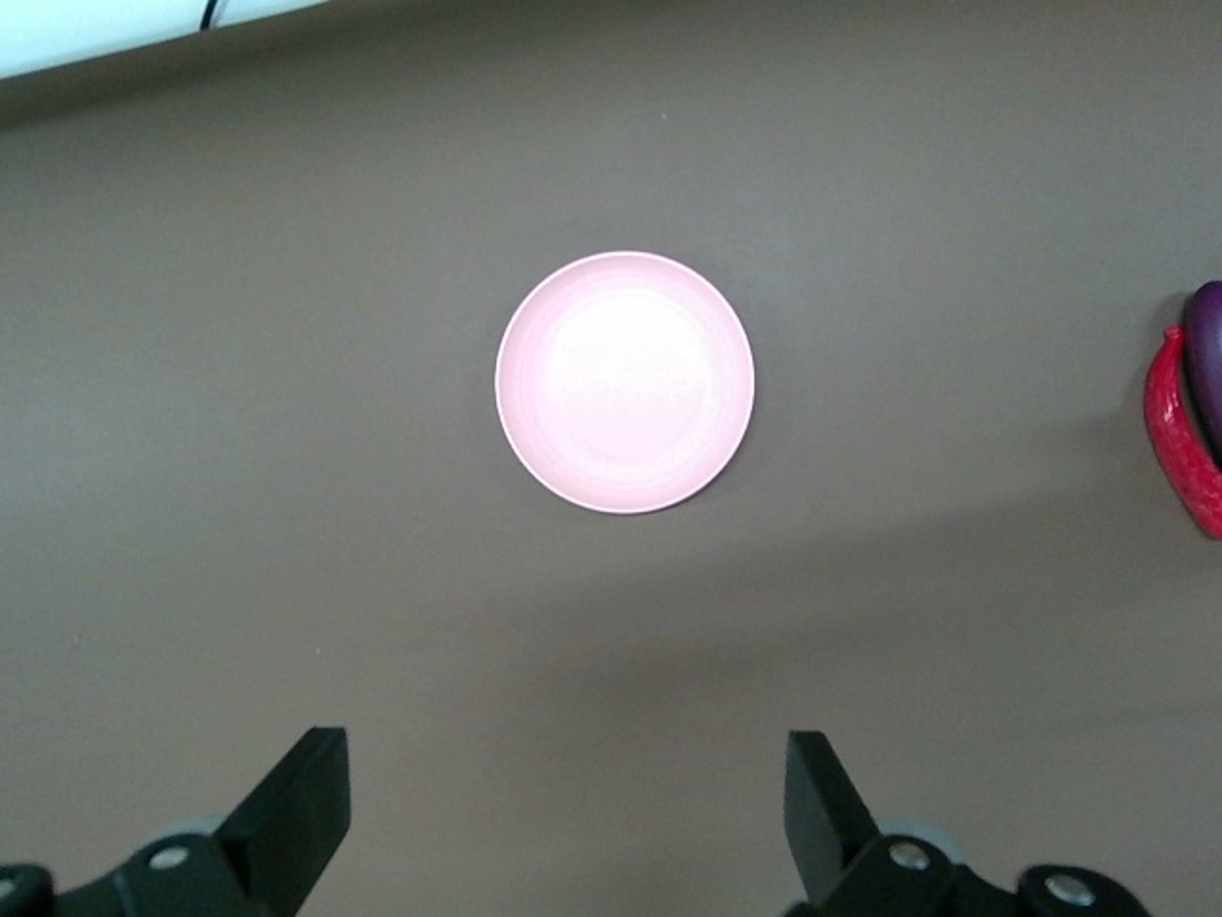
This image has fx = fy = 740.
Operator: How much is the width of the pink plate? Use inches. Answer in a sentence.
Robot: The real-world width of the pink plate is close to 7.7 inches.
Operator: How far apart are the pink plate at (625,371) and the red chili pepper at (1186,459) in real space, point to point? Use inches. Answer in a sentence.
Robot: The distance of the pink plate at (625,371) from the red chili pepper at (1186,459) is about 16.4 inches.
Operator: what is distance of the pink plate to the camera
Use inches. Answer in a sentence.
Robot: The distance between the lens and the pink plate is 22.7 inches.
